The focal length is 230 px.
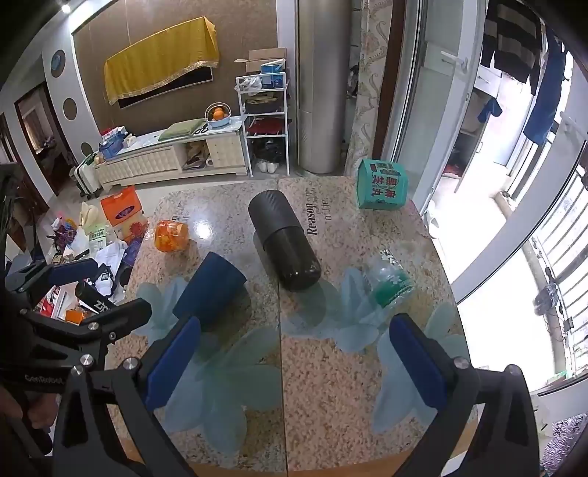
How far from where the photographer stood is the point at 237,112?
1.618 metres

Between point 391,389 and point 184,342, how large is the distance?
30.7 centimetres

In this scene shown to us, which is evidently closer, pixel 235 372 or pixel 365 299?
pixel 235 372

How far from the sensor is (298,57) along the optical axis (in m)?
1.065

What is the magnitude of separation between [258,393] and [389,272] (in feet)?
0.852

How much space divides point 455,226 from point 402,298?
61.46 inches

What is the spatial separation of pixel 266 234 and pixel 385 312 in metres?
0.231

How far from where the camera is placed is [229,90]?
4.729 ft

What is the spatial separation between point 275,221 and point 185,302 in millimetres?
189

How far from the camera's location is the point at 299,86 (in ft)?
4.030

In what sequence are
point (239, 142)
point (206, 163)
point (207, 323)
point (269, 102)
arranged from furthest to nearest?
point (206, 163), point (239, 142), point (269, 102), point (207, 323)

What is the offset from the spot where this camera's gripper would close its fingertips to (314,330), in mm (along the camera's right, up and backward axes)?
(26, -86, -198)

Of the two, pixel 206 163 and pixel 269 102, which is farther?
pixel 206 163

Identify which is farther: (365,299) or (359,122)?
(359,122)

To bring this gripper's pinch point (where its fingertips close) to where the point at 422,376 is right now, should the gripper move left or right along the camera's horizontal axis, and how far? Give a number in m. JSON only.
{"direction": "right", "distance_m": 0.051}

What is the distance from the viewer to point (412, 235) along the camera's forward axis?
16.93 inches

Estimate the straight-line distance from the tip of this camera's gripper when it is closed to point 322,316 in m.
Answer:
0.225

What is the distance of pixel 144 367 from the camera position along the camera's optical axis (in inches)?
2.49

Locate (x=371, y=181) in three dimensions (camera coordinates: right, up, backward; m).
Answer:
(0.142, 0.131, -0.400)

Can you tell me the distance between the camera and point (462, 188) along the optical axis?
156.6 centimetres

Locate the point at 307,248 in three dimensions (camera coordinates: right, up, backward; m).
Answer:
(0.017, 0.002, -0.342)

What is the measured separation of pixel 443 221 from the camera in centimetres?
145.3

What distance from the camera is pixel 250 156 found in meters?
1.631

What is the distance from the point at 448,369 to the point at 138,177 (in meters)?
2.379

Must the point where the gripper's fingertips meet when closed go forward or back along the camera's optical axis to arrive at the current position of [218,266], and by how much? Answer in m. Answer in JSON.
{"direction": "forward", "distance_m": 0.186}

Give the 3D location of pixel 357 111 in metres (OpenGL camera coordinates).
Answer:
(0.388, 0.891, -1.214)

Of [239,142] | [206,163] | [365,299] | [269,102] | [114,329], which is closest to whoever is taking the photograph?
[114,329]
